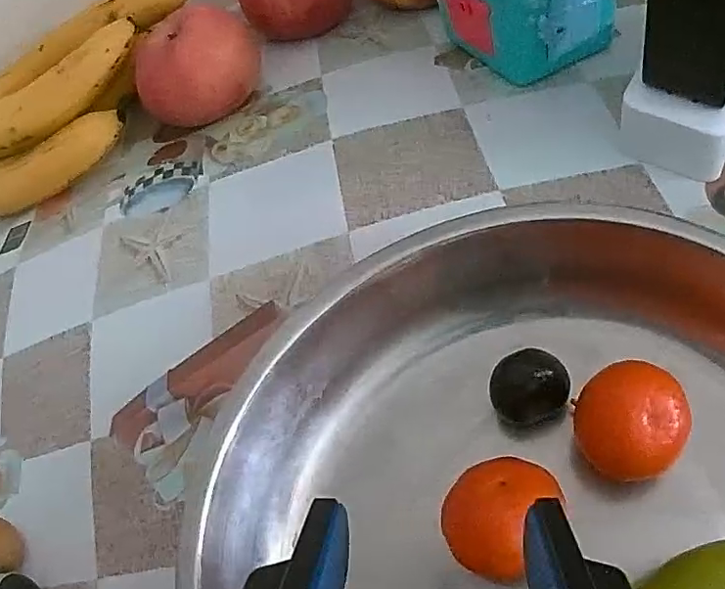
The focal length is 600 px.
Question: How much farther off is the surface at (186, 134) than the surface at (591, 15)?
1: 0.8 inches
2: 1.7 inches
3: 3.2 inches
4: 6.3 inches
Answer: 3

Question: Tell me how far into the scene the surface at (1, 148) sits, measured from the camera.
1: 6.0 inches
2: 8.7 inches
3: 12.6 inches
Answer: 3

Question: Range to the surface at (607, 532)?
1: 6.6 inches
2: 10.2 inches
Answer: 1

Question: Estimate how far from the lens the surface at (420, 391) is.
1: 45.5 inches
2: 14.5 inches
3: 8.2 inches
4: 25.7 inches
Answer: 3

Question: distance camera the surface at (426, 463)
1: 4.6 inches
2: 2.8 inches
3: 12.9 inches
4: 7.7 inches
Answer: 4

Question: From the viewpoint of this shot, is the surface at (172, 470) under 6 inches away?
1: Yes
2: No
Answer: 2

